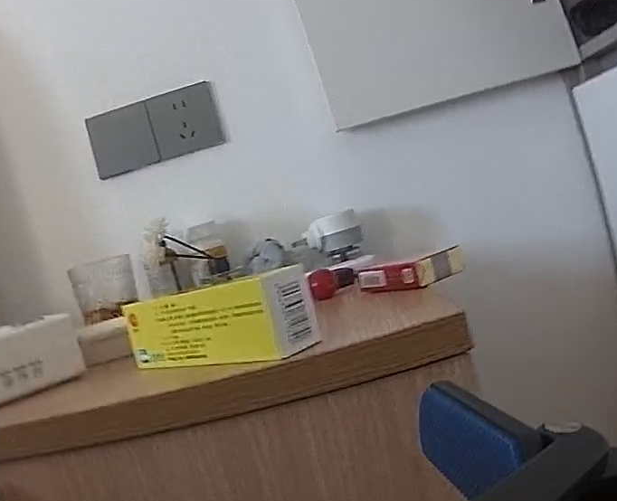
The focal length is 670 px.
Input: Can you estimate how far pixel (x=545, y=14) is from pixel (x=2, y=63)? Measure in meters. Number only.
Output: 0.758
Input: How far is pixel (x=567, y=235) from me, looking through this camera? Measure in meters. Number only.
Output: 0.878
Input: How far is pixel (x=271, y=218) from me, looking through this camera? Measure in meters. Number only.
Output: 0.873
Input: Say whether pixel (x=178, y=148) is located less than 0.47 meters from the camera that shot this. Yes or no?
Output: No
